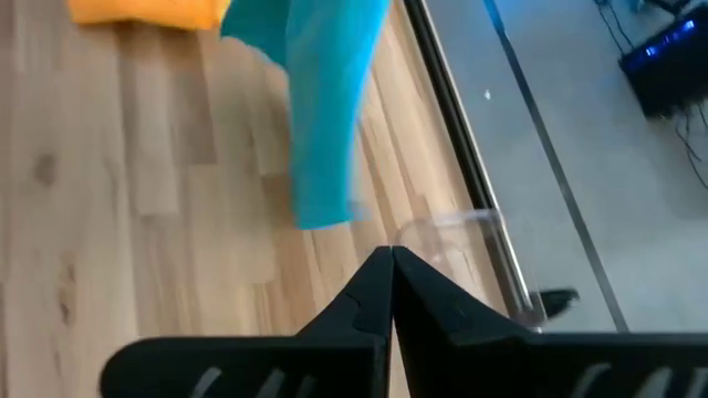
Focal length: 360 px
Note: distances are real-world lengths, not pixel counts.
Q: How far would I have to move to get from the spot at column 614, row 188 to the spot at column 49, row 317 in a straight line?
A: It's about 2.37 m.
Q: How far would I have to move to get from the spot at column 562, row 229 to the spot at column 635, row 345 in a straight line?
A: It's about 1.95 m.
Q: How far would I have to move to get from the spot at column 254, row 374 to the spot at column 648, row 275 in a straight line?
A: It's about 2.38 m.
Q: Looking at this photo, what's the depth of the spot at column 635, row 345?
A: About 0.03 m from the camera.
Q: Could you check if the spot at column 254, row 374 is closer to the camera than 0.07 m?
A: Yes
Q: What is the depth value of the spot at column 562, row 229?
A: The depth is 1.73 m.
